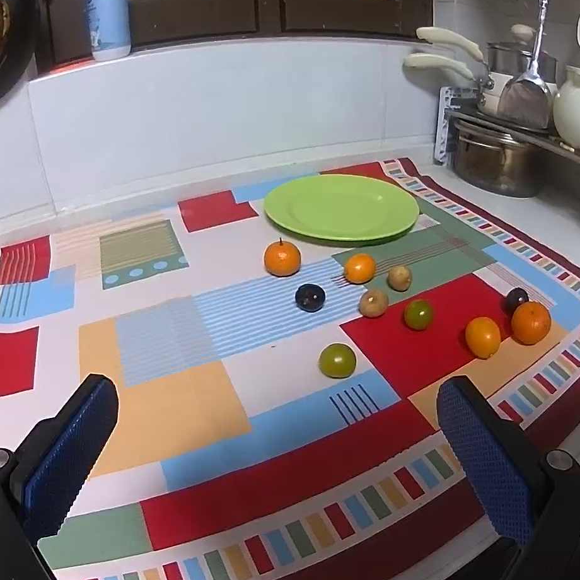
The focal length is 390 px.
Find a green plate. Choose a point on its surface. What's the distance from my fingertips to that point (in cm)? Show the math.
Where the fingertips would meet: pixel (277, 368), depth ≈ 13.1 cm
Green plate: pixel (329, 208), depth ≈ 55.4 cm
Ahead = object depth − fingertip depth = 55.4 − 13.1 = 42.3 cm
Right of the fingertips ≈ 7.4 cm
Down from the fingertips ≈ -12.1 cm
Distance = √(ahead² + right² + down²) = √(42.3² + 7.4² + (-12.1)²) = 44.6 cm
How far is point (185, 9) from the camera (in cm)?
49.5
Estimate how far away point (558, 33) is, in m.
0.52
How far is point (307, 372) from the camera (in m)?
0.31
